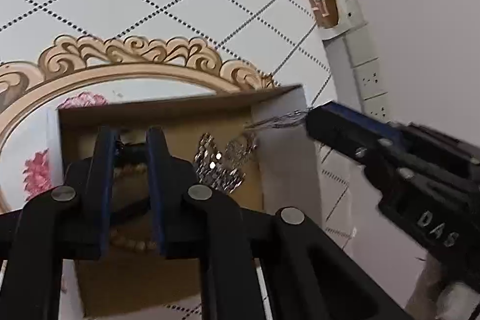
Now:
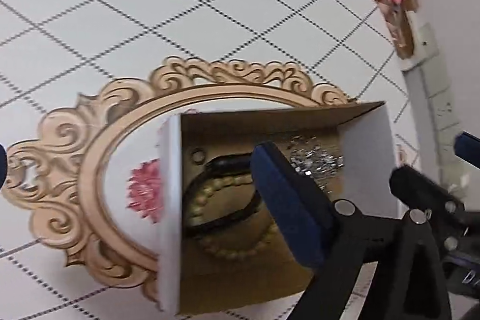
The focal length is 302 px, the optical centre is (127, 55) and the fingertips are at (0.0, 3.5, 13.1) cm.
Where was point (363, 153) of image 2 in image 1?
[278, 137]
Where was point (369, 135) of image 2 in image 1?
[284, 118]
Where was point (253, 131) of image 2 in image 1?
[153, 116]
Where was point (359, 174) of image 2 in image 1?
[274, 159]
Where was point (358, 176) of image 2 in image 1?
[274, 161]
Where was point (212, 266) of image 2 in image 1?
[123, 258]
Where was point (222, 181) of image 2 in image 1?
[122, 170]
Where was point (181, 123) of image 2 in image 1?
[59, 113]
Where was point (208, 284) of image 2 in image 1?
[120, 278]
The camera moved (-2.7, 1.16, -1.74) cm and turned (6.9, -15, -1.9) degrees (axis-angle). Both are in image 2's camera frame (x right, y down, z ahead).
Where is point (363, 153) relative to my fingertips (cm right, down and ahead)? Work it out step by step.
Match in image 1: (278, 137)
Lens distortion: too large to triangulate
Depth by eye ≈ 18.5 cm
Right of the camera ≈ 19.7 cm
Down from the camera ≈ 8.2 cm
Offset = (right, down, depth) − fingertips = (19.7, 8.2, 18.5) − (0.0, 3.5, 13.1) = (19.7, 4.7, 5.4) cm
If I closed now, would that point be between the fingertips? no
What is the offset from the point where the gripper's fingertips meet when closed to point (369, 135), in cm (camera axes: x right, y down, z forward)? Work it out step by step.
Match in image 1: (284, 118)
Lens distortion: too large to triangulate
Depth by eye ≈ 18.1 cm
Right of the camera ≈ 19.7 cm
Down from the camera ≈ 6.5 cm
Offset = (right, down, depth) − fingertips = (19.7, 6.5, 18.1) − (0.0, 3.5, 13.1) = (19.7, 3.0, 5.0) cm
If I closed now, would that point be between the fingertips? no
